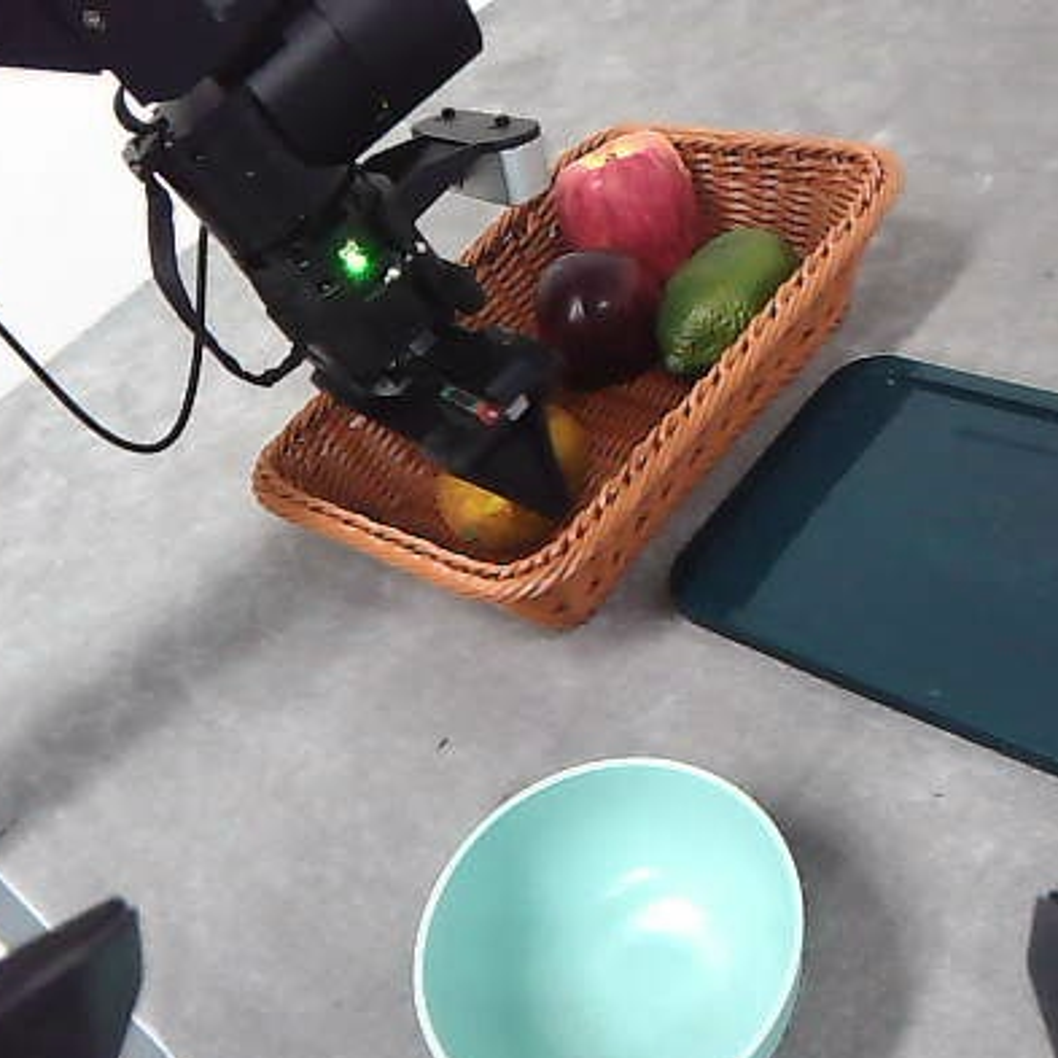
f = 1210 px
- What depth does the camera see the dark flat plate at? Answer in a sentence.
- From the lens, the dark flat plate is about 450 mm away.
- What depth does the camera see the green fruit near 722,292 at? Answer in a sentence.
- From the lens, the green fruit near 722,292 is about 533 mm away.
- What depth does the camera see the red apple at? Answer in a sentence.
- From the lens, the red apple is about 578 mm away.
- What depth does the camera see the dark red-purple fruit near 598,302 at? Answer in a sentence.
- From the lens, the dark red-purple fruit near 598,302 is about 552 mm away.
- What's the actual width across the dark red-purple fruit near 598,302? Answer in a sentence.
- The true width of the dark red-purple fruit near 598,302 is 55 mm.
